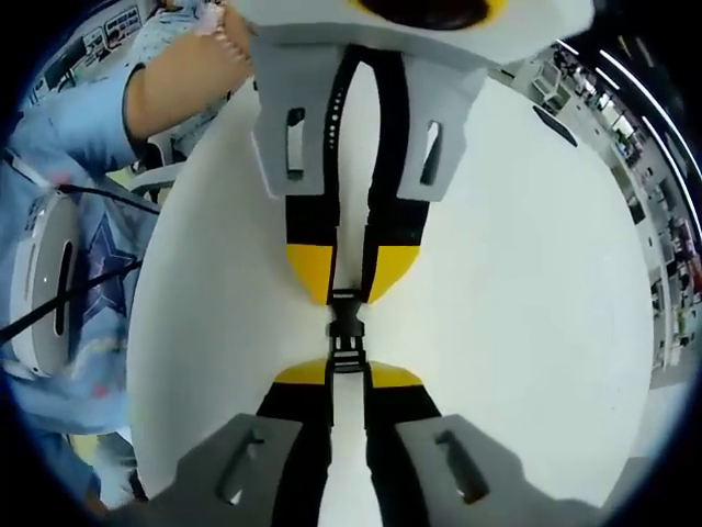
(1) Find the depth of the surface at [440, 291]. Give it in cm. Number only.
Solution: 14.5
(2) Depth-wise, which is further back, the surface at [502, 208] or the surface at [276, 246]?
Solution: surface at [502, 208]
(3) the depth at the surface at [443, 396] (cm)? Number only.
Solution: 12.1
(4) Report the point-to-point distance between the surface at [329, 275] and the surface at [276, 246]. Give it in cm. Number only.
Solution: 5.3
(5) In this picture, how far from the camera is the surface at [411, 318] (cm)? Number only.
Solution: 13.7
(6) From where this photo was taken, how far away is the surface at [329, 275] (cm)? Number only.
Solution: 11.1
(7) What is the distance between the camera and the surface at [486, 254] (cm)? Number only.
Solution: 15.9
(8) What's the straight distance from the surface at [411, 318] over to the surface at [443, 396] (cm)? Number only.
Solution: 5.8
